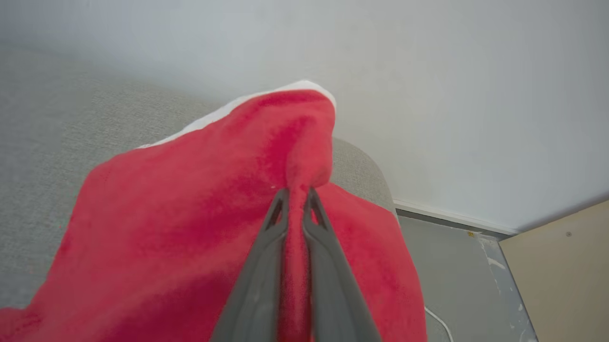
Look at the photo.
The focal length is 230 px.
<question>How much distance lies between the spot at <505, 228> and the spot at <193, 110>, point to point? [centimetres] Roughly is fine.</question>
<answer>86 cm</answer>
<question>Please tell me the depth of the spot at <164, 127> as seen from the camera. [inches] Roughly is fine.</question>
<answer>10 in</answer>
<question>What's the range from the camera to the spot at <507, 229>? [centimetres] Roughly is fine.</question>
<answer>68 cm</answer>
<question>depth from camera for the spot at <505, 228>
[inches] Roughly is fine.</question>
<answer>27 in</answer>
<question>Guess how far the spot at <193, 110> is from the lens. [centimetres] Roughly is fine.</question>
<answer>28 cm</answer>
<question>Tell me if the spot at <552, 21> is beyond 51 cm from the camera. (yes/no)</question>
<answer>no</answer>
